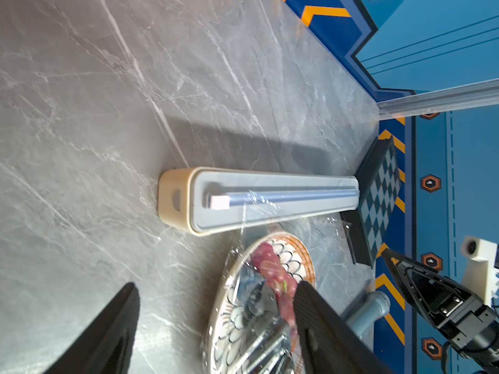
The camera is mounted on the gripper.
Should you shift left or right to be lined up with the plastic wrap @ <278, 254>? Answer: right
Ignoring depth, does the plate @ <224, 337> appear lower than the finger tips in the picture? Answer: yes
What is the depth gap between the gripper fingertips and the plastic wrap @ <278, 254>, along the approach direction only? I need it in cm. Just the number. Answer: 15.5
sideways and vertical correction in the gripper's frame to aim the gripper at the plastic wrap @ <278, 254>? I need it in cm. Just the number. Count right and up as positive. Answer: (7.6, -14.7)
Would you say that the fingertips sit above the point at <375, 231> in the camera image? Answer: no
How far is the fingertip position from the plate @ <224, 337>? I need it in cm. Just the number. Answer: 18.0
